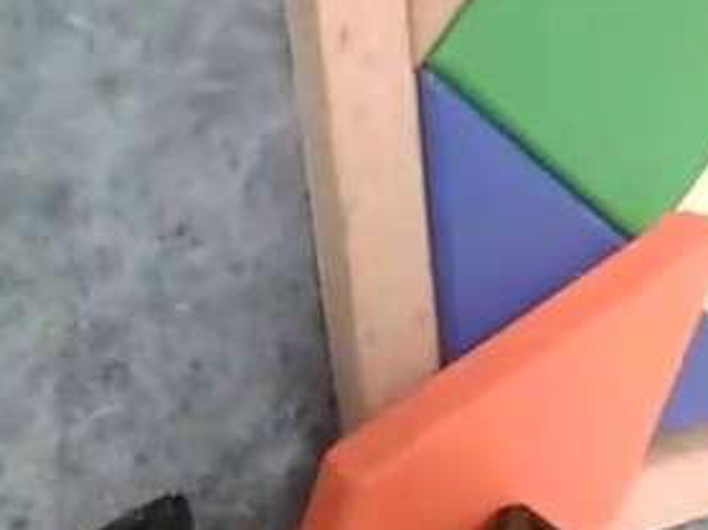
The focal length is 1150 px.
distance from camera to the orange parallelogram at pixel [501, 445]	5 inches
the surface at [554, 508] to the surface at [694, 429] straight line	1 inch
measured depth of the small dark blue triangle at pixel [501, 244]	5 inches
far object the surface at [683, 82] vs the surface at [694, 429]	The surface at [694, 429]
the surface at [41, 64] camera depth	4 inches
the surface at [554, 508] depth value	5 inches
